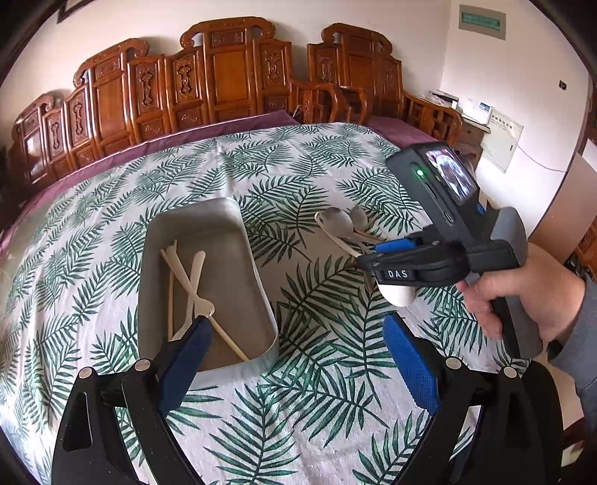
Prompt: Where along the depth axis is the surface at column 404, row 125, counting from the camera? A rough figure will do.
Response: 1.14 m.

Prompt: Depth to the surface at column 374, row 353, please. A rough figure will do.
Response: 0.21 m.

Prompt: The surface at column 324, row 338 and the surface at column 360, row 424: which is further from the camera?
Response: The surface at column 324, row 338.

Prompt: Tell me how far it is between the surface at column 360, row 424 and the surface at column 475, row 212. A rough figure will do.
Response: 0.20 m.

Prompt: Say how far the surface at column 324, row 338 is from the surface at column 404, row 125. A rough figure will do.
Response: 1.41 m.

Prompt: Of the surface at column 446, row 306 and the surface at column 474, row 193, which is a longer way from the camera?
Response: The surface at column 446, row 306.

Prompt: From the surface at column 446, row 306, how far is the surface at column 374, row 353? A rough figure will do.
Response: 0.12 m.

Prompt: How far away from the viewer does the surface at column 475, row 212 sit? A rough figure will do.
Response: 0.12 m.

